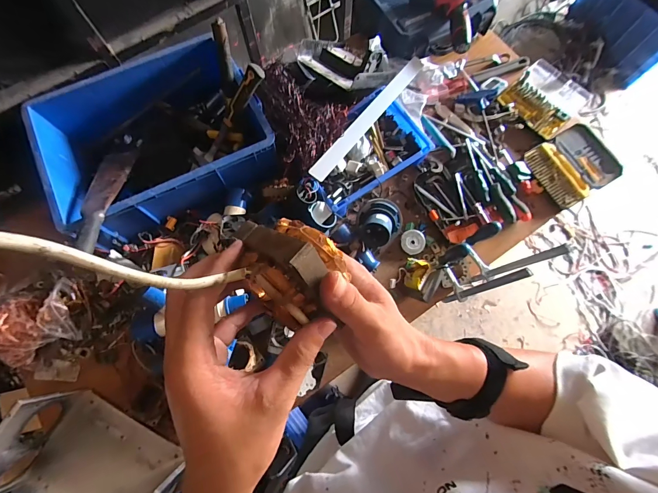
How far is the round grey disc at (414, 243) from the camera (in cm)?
85.1
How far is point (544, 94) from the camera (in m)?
0.951
